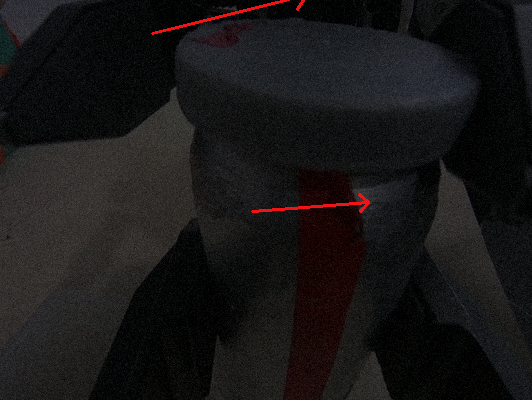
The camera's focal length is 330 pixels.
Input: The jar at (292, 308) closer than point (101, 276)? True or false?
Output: True
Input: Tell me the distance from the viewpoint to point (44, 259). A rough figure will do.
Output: 251 mm
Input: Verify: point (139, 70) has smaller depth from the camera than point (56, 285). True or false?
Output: True
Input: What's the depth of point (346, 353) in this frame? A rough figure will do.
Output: 67 mm
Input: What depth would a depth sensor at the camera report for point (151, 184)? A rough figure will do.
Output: 330 mm
